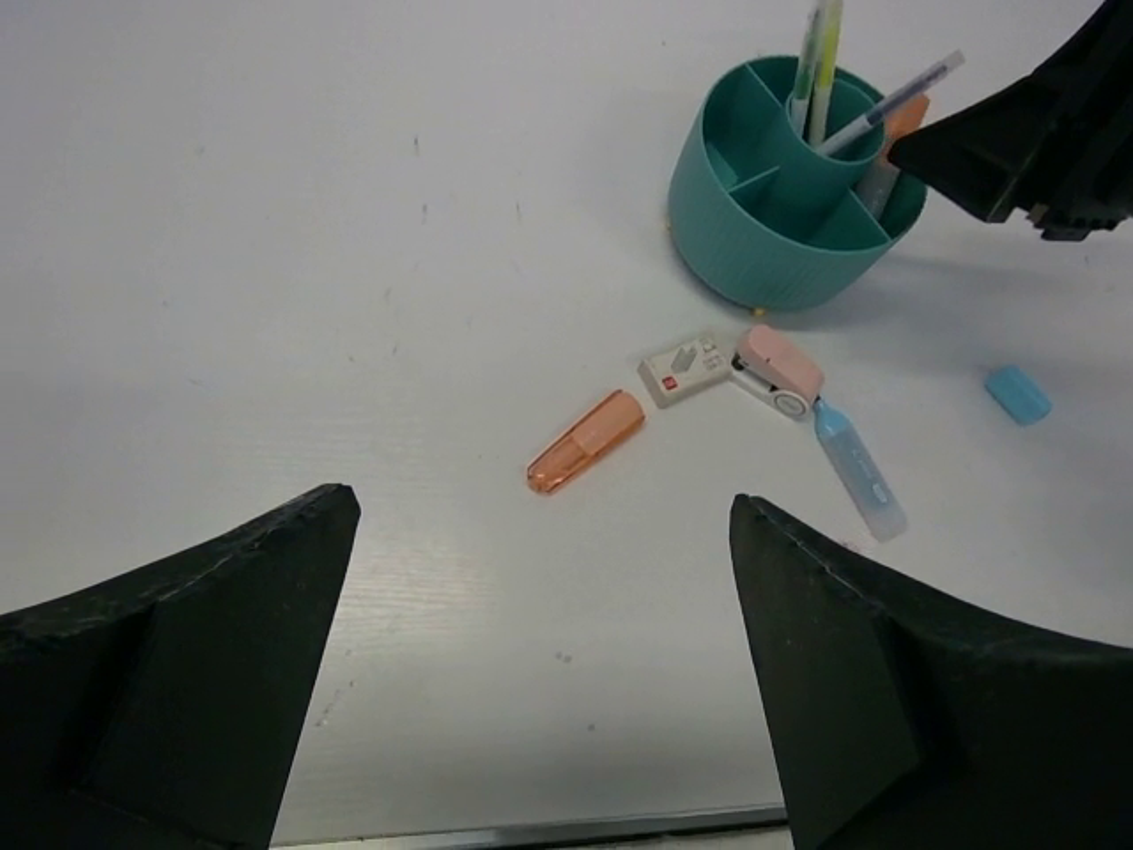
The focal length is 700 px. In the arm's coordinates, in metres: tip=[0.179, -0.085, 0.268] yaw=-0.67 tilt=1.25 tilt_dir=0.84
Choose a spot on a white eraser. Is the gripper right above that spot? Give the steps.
White eraser: pixel (682, 370)
Where the gripper would land: (471, 622)
Error right in the picture ~ 0.123 m
Error up in the picture ~ 0.157 m
Picture right, in the arm's axes = (cos(yaw), sin(yaw)) = (cos(-0.67), sin(-0.67)) = (0.784, -0.621)
Picture up, in the arm's axes = (-sin(yaw), cos(yaw)) = (0.621, 0.784)
Move = error right * picture right + error up * picture up = 0.123 * (0.784, -0.621) + 0.157 * (0.621, 0.784) = (0.194, 0.047) m
New position = tip + move = (0.179, -0.085) + (0.194, 0.047) = (0.373, -0.038) m
Length of the move = sqrt(0.194**2 + 0.047**2) = 0.200 m
Lined up (within 0.02 m)? 0.200 >= 0.02, so no
